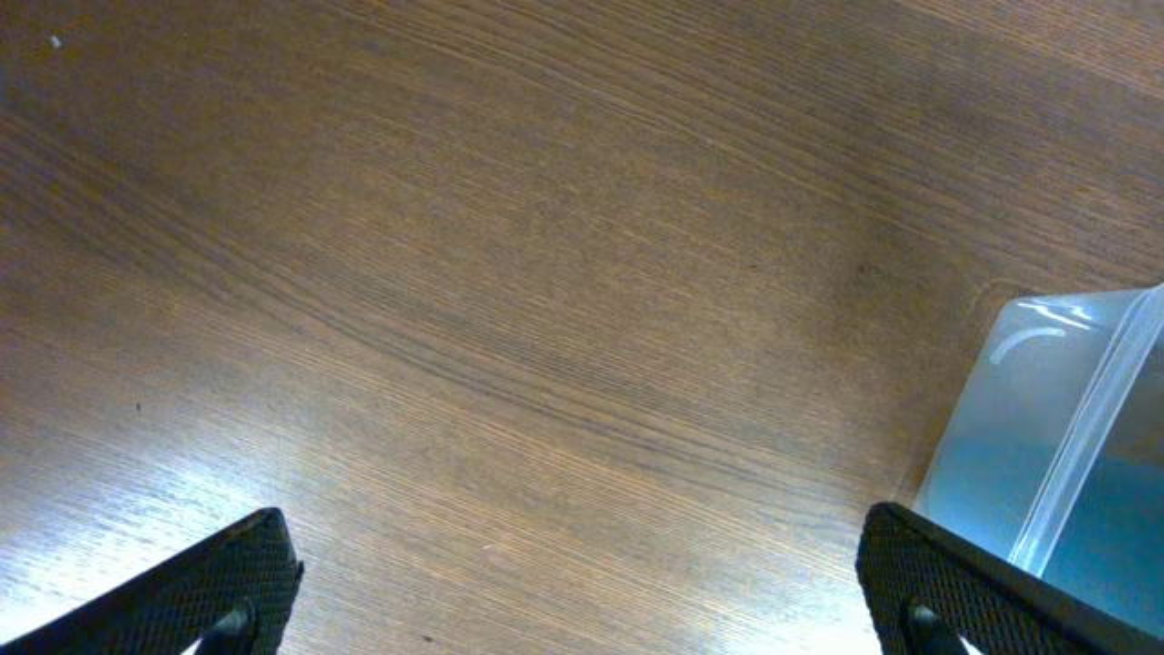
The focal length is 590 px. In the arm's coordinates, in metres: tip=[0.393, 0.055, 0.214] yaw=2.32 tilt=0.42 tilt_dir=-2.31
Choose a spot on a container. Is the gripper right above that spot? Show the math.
Container: pixel (1044, 479)
Spot straight below the gripper: (596, 375)
Error right in the picture ≈ 0.164 m
Error up in the picture ≈ -0.025 m
Picture right, in the arm's axes = (cos(yaw), sin(yaw)) = (cos(2.32), sin(2.32)) = (-0.681, 0.732)
Picture up, in the arm's axes = (-sin(yaw), cos(yaw)) = (-0.732, -0.681)
Move = error right * picture right + error up * picture up = 0.164 * (-0.681, 0.732) + (-0.025) * (-0.732, -0.681) = (-0.093, 0.137) m
Goal = tip + move = (0.393, 0.055) + (-0.093, 0.137) = (0.300, 0.192) m
Length of the move = sqrt((-0.093)^2 + 0.137^2) = 0.166 m
Lined up (within 0.02 m)? 0.166 >= 0.02, so no
